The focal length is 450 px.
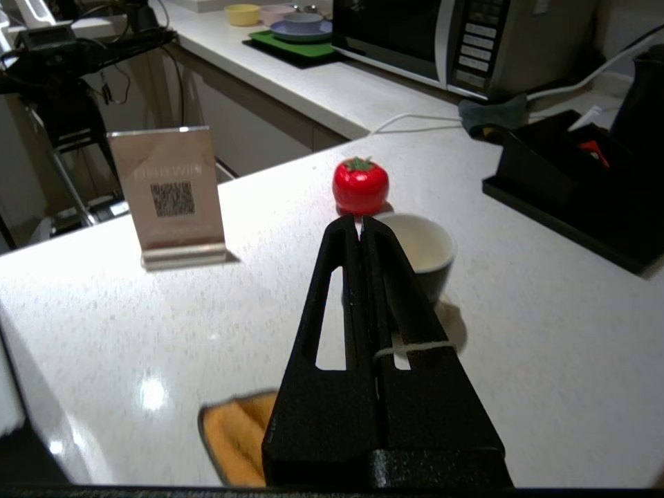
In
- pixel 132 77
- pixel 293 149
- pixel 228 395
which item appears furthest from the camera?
pixel 132 77

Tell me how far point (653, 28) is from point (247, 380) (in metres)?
1.056

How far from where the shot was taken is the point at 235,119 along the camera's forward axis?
1.322 metres

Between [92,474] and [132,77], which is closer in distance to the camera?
[92,474]

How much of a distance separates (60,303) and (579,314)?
553mm

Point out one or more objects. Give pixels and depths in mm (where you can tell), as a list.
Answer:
- cup (425, 250): 436 mm
- thin white string (417, 346)

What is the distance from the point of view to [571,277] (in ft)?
1.746

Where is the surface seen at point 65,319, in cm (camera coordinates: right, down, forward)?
(-27.0, 7.1, 44.4)

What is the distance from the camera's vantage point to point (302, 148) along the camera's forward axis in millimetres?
1074

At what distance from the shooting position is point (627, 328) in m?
0.473

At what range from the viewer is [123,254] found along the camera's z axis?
1.740 feet

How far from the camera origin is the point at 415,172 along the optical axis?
713mm

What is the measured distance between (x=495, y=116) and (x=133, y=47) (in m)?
1.050

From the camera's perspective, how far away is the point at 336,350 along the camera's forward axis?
1.415 ft

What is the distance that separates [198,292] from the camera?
486mm

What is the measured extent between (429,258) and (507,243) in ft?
0.655

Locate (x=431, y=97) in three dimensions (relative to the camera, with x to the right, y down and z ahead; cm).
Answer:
(21.5, -32.4, 96.6)

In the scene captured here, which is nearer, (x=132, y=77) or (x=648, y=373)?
(x=648, y=373)
